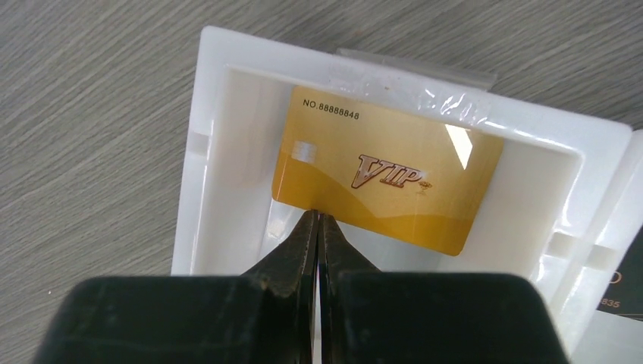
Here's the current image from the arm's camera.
Q1. Find the left/right offset of the gold card relative to the tips of the gripper.
A1. The side-to-side move that centers the gripper on the gold card is 33 mm to the right.

Q2. How far does the gold card lie from the point of view of this shot?
A2. The camera sees the gold card at a depth of 143 mm.

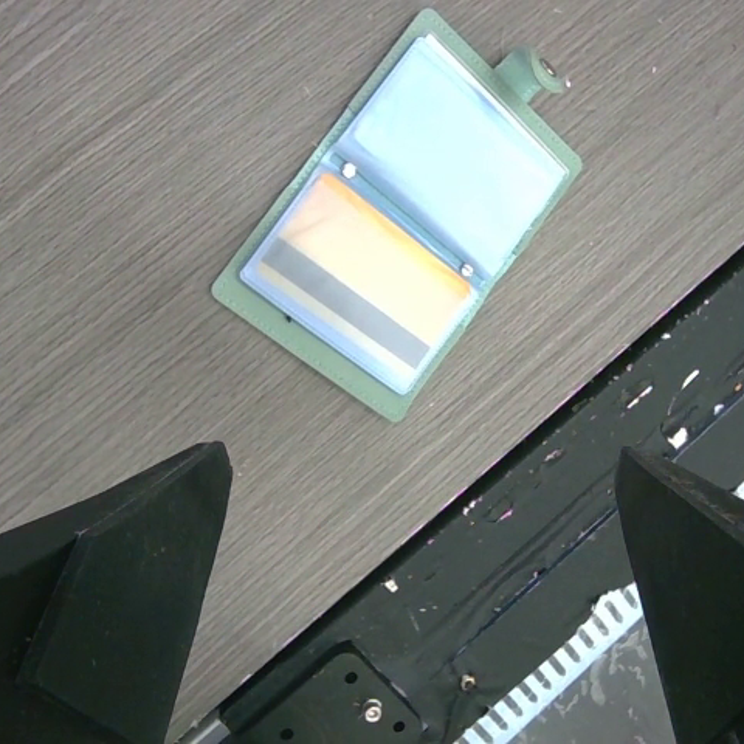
Q3. Find the left/right offset of the card holder at (x=389, y=239) relative to the tips of the gripper.
A3. The side-to-side move that centers the gripper on the card holder at (x=389, y=239) is 15 mm to the left.

Q4. How far does the card holder at (x=389, y=239) lie from the point of view of this shot?
A4. The camera sees the card holder at (x=389, y=239) at a depth of 303 mm.

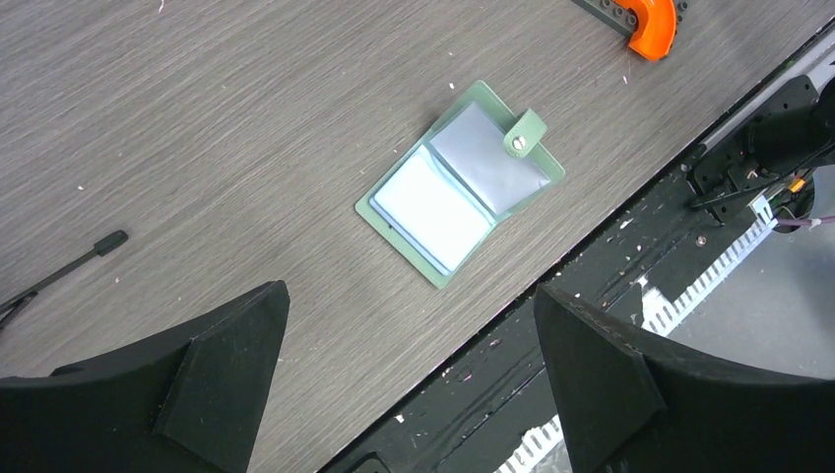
Q5. Find the left/right offset of the card holder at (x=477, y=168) relative to the tips of the gripper.
A5. The side-to-side move that centers the gripper on the card holder is 54 mm to the right.

Q6. How far does the card holder lie from the point of view of this shot?
A6. The camera sees the card holder at a depth of 362 mm.

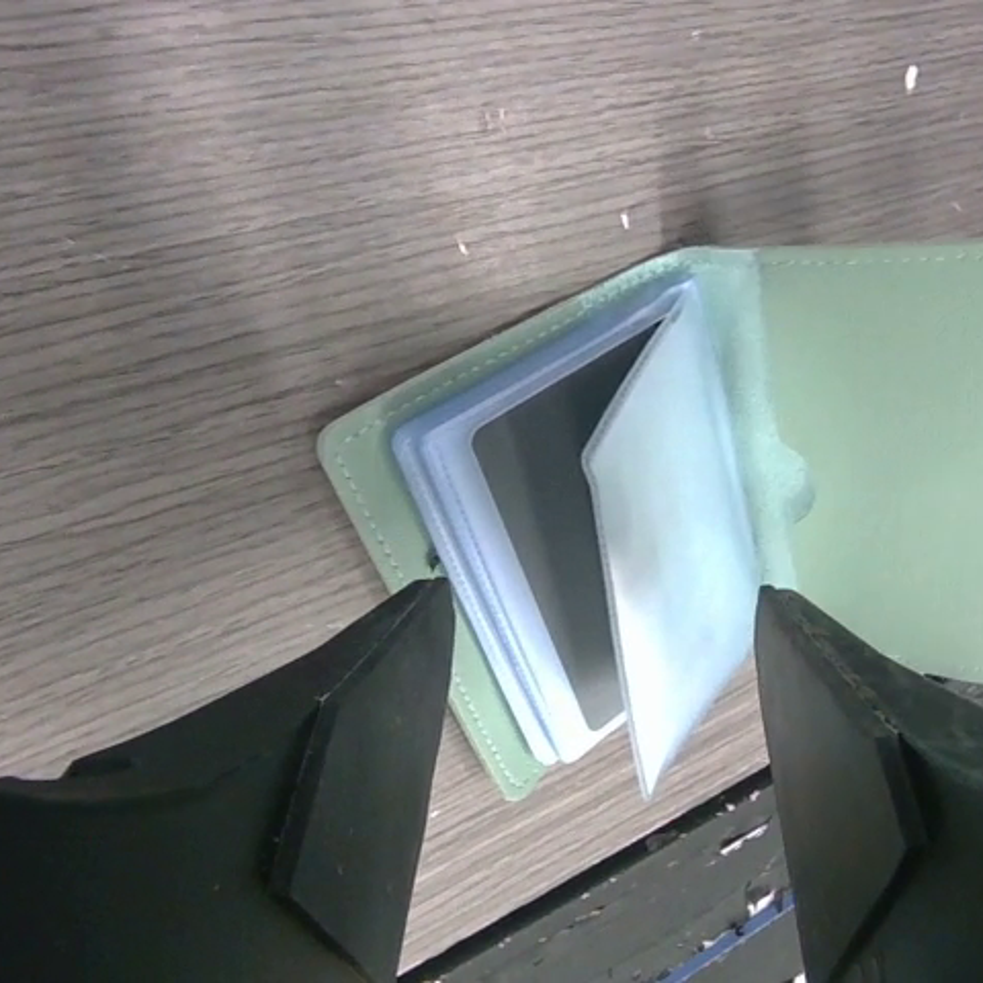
Q7. Find the left/right offset of the card holder at (x=895, y=349) relative to the tips of the gripper.
A7. The side-to-side move that centers the gripper on the card holder at (x=895, y=349) is 55 mm to the right.

Q8. How far does the card holder at (x=895, y=349) lie from the point of view of this shot?
A8. The camera sees the card holder at (x=895, y=349) at a depth of 164 mm.

